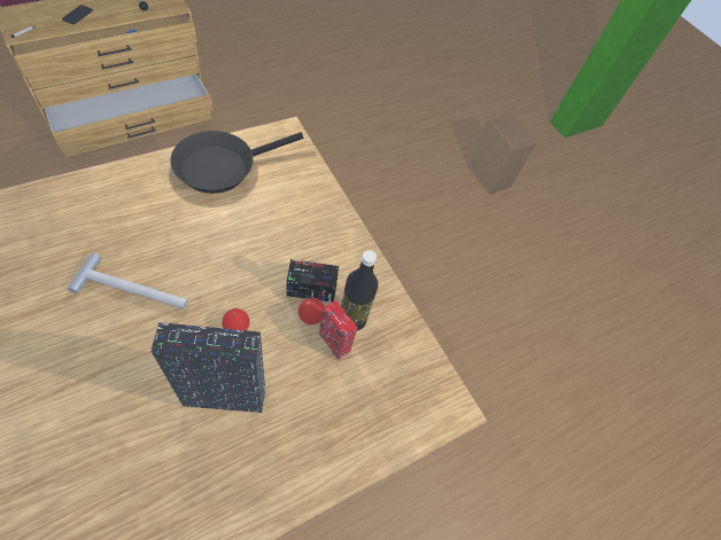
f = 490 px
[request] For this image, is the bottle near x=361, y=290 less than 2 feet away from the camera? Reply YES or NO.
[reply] NO
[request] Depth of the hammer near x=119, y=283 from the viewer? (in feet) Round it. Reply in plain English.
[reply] Looks like 4 feet.
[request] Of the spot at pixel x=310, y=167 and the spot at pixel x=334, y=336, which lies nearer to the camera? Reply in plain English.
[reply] Pretty sure it's the spot at pixel x=334, y=336.
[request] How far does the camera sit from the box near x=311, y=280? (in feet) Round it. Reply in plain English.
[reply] It's about 4 feet away.
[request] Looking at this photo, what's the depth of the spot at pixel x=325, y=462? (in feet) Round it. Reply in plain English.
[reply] Estimated at 4 feet.
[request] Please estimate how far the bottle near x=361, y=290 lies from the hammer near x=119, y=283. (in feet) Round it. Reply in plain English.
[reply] Straight line: 2 feet.
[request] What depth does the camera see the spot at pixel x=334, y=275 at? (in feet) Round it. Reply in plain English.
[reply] I'd estimate 4 feet.
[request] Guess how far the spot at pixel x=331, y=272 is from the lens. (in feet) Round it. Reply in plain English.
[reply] The spot at pixel x=331, y=272 sits about 4 feet away.
